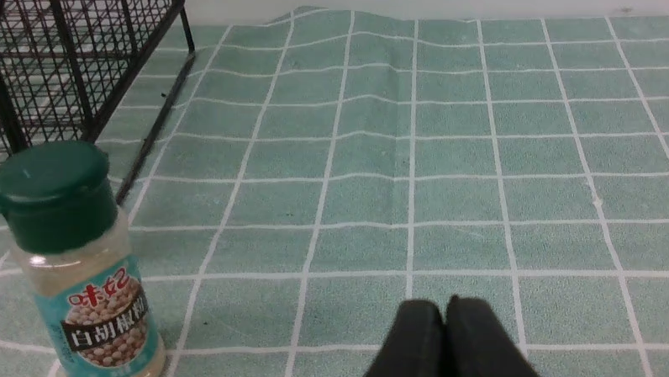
The point at (460, 181) lies at a distance from the jar located at (82, 271) of about 211 millimetres.
Between the jar located at (82, 271) and the point at (661, 143), the greater distance from the camera belongs to the point at (661, 143).
The camera sees the point at (381, 143) at a depth of 451 millimetres.
